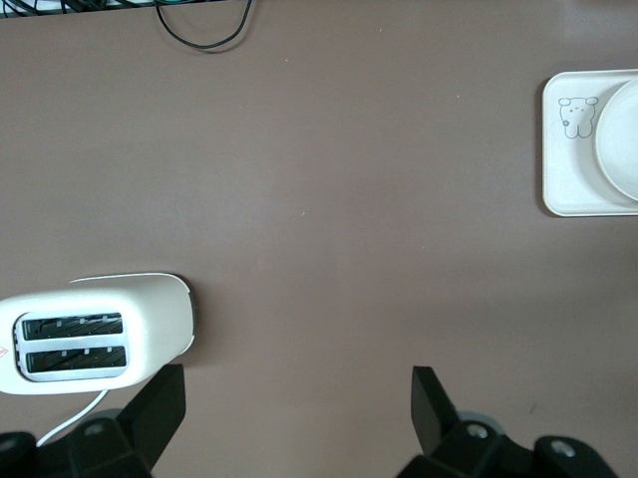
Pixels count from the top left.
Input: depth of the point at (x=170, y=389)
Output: around 137 mm
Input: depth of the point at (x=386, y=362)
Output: around 619 mm
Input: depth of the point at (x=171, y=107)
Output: around 619 mm
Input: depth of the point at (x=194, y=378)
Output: around 630 mm
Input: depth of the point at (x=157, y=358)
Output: around 497 mm
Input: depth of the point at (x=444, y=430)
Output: around 113 mm
